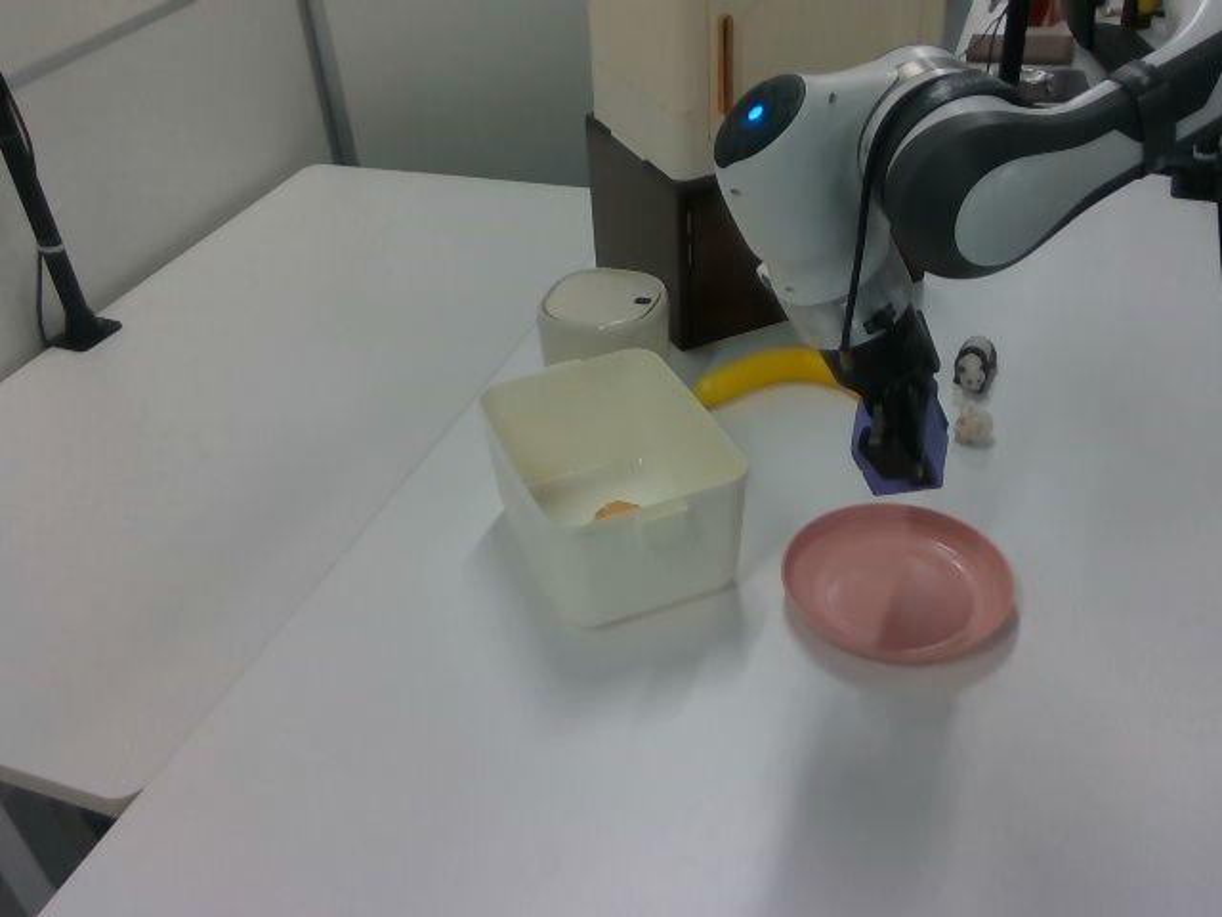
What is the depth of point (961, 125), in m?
0.662
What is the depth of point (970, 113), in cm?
66.6
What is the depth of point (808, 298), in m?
0.785
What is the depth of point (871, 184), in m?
0.732
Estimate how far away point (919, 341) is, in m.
0.840
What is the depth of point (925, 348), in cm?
84.7
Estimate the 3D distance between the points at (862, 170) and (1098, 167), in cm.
14.2
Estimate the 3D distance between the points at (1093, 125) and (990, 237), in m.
0.083
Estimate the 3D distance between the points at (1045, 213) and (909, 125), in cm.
9.5
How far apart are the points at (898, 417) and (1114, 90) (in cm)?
28.3
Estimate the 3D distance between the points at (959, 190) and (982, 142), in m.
0.028
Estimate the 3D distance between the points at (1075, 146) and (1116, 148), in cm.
2.8
